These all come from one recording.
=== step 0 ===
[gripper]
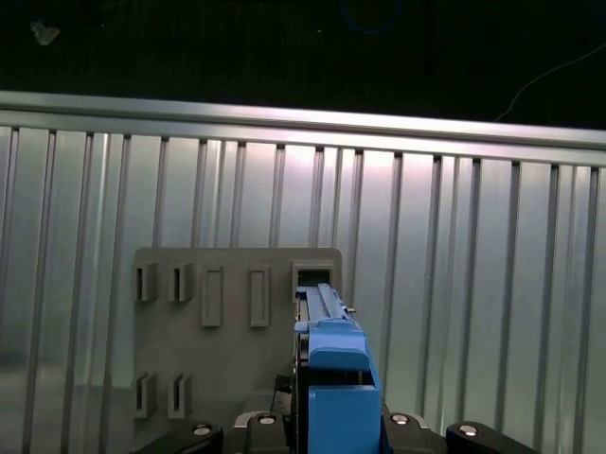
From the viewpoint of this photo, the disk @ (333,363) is 4.3 inches away.
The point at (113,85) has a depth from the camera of 48.7 inches.
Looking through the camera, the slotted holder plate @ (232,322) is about 14.5 inches away.
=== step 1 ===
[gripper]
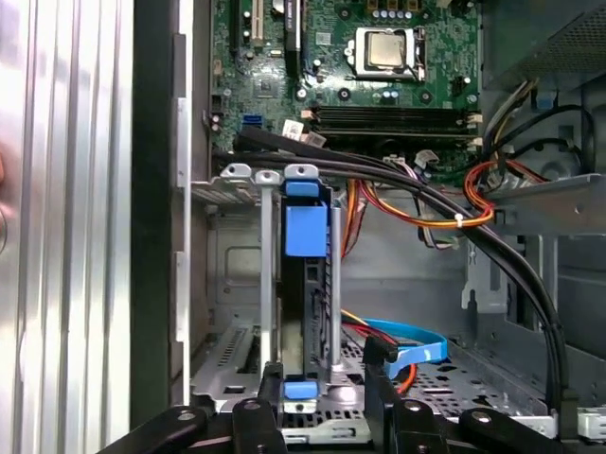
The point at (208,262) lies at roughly 13.6 inches from the camera.
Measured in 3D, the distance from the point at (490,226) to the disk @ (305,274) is 8.0 inches.
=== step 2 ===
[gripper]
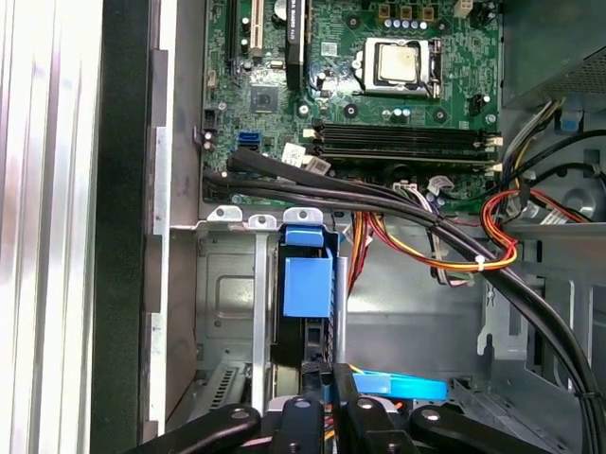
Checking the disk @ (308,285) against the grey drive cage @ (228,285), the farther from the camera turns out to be the grey drive cage.
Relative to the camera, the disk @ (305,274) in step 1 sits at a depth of 7.9 inches.
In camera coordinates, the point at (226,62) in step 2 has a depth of 11.8 inches.
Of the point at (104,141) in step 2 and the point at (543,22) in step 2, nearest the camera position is the point at (104,141) in step 2.
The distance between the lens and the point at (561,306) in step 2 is 9.4 inches.
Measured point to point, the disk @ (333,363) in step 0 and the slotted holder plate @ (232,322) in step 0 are 10.9 inches apart.
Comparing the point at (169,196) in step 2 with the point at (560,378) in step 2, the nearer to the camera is the point at (169,196) in step 2.
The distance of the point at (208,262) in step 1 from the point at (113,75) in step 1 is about 7.9 inches.
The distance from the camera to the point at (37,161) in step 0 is 15.0 inches.
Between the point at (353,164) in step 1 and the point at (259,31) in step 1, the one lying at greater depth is the point at (259,31) in step 1.
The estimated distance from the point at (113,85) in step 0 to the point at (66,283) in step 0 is 42.8 inches.
